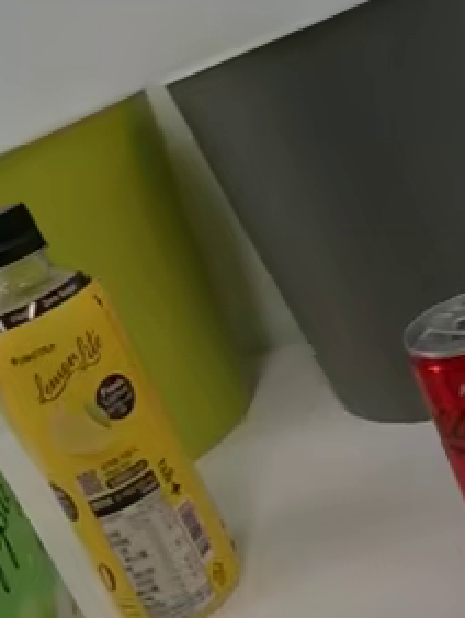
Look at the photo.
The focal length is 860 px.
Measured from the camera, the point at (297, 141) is 429 millimetres away.
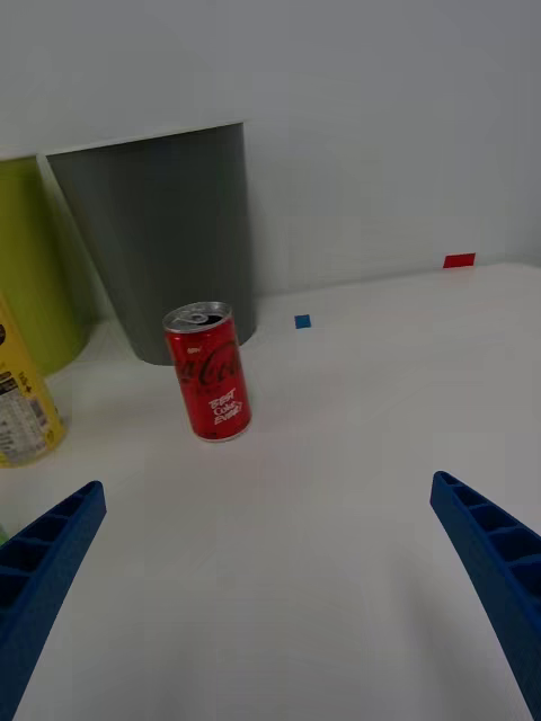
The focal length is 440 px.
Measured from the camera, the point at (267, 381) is 440 millimetres away.
